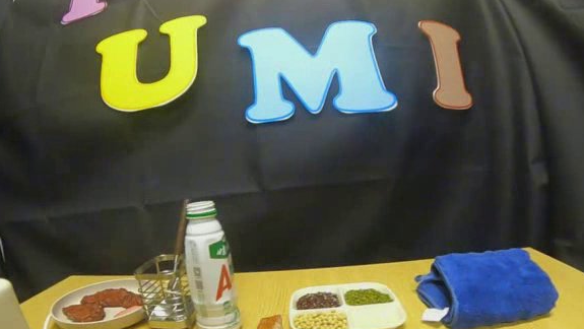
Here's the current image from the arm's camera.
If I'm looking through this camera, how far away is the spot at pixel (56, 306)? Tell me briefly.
429mm.
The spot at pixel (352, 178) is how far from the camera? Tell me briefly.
810mm from the camera.
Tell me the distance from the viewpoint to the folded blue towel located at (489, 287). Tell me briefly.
365mm or so.
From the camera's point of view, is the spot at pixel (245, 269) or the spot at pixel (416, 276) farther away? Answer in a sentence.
The spot at pixel (245, 269) is farther.
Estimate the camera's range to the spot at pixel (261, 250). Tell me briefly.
Close to 778mm.
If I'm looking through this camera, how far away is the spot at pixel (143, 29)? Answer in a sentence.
That's 870mm.
